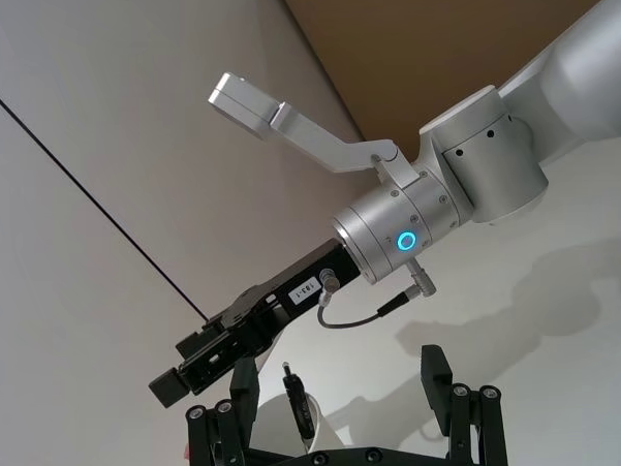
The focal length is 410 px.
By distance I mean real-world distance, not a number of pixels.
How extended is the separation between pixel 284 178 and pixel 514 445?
544mm

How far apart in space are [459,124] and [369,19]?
0.628m

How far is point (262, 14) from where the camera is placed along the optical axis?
31.63 inches

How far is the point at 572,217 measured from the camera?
22.31 inches

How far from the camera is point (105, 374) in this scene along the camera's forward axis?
18.32 inches

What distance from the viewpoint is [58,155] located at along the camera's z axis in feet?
1.562

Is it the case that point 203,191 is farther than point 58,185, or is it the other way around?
point 203,191

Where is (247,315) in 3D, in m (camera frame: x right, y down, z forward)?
(-0.043, 0.056, 0.277)

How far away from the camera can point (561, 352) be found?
0.408 metres

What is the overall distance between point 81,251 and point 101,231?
0.034m

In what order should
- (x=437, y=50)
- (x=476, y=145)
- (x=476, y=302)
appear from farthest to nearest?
(x=437, y=50), (x=476, y=302), (x=476, y=145)

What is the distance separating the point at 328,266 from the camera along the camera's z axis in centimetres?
28.7

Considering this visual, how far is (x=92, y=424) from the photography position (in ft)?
1.459

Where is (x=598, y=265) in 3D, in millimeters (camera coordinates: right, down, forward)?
(348, 39, 480)

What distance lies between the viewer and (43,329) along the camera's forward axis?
0.430 m

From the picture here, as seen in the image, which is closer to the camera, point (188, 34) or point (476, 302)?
point (476, 302)

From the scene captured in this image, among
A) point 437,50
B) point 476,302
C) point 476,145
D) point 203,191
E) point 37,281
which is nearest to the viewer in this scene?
point 476,145

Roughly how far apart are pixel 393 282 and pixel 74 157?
462 millimetres

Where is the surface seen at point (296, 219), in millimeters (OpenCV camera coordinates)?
(-26, -24, 754)

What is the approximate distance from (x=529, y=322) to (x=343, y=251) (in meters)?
0.292

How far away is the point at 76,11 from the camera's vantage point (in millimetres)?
526

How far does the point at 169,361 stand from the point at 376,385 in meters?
0.265
